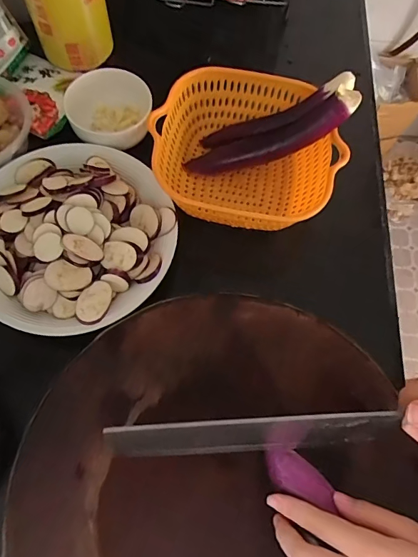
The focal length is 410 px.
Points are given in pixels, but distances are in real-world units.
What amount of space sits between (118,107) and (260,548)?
510mm

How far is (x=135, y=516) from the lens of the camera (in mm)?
343

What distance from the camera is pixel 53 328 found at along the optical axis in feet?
1.32

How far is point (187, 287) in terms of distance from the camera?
55.5 cm

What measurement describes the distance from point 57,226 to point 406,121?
3.825 ft

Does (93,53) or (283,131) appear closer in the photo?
(283,131)

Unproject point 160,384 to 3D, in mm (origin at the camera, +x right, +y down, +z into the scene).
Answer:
(-46, 101, 391)

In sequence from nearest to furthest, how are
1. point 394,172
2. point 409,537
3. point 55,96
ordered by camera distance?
point 409,537
point 55,96
point 394,172

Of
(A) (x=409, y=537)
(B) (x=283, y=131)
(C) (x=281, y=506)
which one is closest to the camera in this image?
(A) (x=409, y=537)

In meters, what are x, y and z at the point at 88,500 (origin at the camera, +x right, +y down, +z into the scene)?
(-0.102, 0.187, 0.346)

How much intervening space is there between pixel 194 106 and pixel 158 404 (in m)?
0.35

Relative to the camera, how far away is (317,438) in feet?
1.25

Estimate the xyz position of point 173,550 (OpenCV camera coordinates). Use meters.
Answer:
(-0.029, 0.222, 0.336)

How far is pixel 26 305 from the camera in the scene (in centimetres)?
40.6

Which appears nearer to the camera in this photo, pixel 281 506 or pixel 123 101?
pixel 281 506

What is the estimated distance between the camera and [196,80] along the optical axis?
1.573ft

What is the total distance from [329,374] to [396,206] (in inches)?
43.69

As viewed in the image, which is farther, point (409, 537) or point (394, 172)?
point (394, 172)

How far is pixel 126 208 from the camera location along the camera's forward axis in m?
0.46

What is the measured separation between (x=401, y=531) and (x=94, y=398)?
0.27 m

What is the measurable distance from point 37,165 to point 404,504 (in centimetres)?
50.5

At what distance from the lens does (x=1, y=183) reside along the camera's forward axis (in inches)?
17.91

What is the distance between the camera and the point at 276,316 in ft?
1.36
